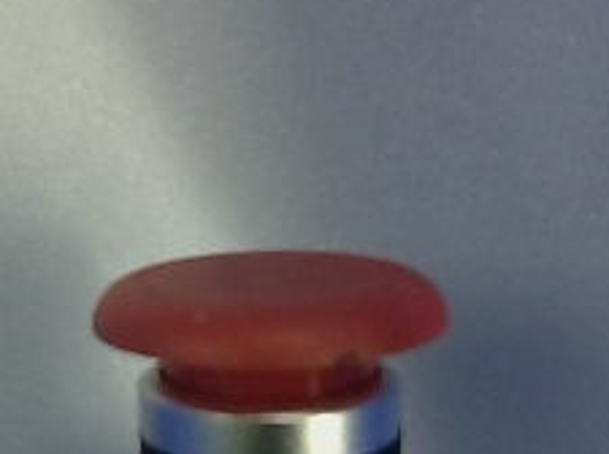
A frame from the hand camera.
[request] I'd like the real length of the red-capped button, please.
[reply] 4.0 centimeters
